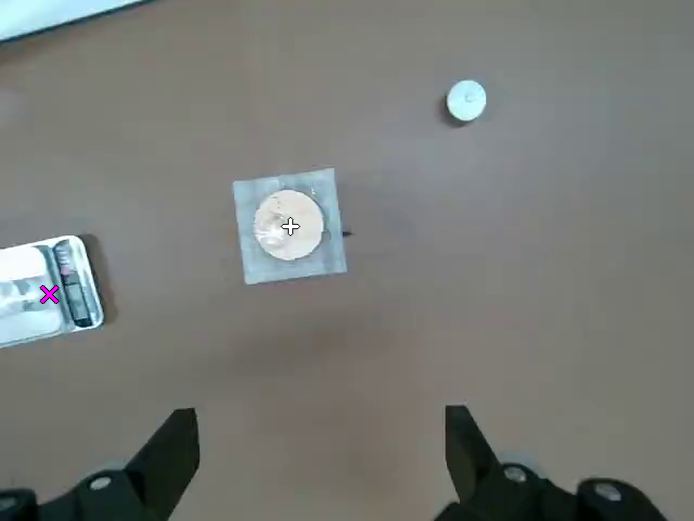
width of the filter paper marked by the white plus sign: 12.4 centimetres.
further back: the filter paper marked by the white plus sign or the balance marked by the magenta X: The balance.
